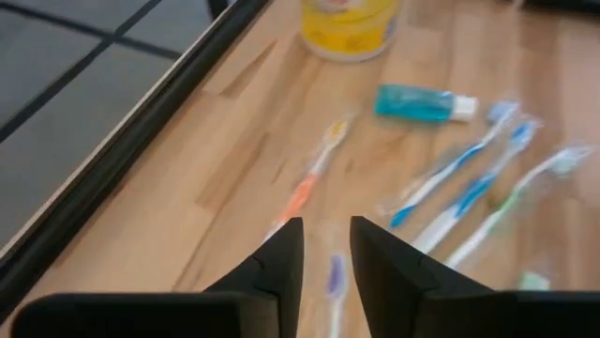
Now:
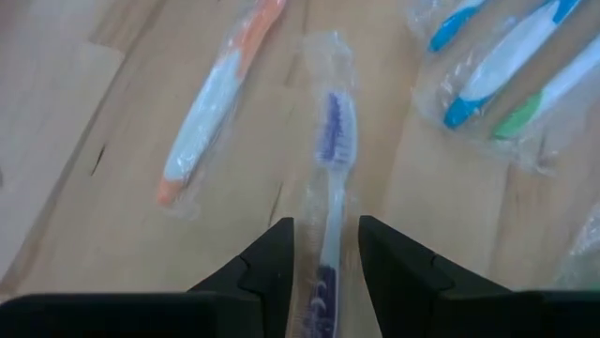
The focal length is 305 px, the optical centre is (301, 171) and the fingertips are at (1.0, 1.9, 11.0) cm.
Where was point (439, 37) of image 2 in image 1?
[395, 220]
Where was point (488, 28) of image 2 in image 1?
[422, 218]
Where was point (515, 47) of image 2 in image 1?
[435, 231]
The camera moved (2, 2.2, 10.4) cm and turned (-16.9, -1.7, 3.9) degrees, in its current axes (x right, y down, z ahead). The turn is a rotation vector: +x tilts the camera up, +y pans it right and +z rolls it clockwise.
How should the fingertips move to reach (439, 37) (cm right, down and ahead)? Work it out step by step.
In image 1: (395, 220)
Lens distortion: small
Corrected for the turn = (395, 220) rotated by (16.9, 1.7, -3.9) degrees = (405, 123)
Shift in y = 123 - 37 = 86 px
Pixels from centre = 123 - 171 = -48 px
Depth = (focal length × move down - pixels from centre × move ahead) / shift = (305 × 2.2 - (-48) × 10.4) / 86 = (671 - (-499.2)) / 86 = 1170.2 / 86 = 13.6 cm
Right of the camera = (x - centre x) × depth / focal length = (439 - 301) × 13.6 / 305 = 6.2 cm
Down from the camera = (y - centre y) × depth / focal length = (37 - 171) × 13.6 / 305 = -6.0 cm
From the fingertips = (right, down, depth) - fingertips = (6.2, -6.0, 13.6) - (1.0, 1.9, 11.0) = (5.2, -7.9, 2.6) cm
Would the fingertips close on that exact spot? no
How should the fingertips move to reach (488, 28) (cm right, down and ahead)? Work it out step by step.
In image 1: (422, 218)
Lens distortion: small
Corrected for the turn = (422, 218) rotated by (16.9, 1.7, -3.9) degrees = (433, 119)
Shift in y = 119 - 28 = 91 px
Pixels from centre = 119 - 171 = -52 px
Depth = (focal length × move down - pixels from centre × move ahead) / shift = (305 × 2.2 - (-52) × 10.4) / 91 = (671 - (-540.8)) / 91 = 1211.8 / 91 = 13.3 cm
Right of the camera ≈ 8.3 cm
Down from the camera ≈ -6.3 cm
From the fingertips = (right, down, depth) - fingertips = (8.3, -6.3, 13.3) - (1.0, 1.9, 11.0) = (7.3, -8.2, 2.3) cm
Would the fingertips close on that exact spot? no
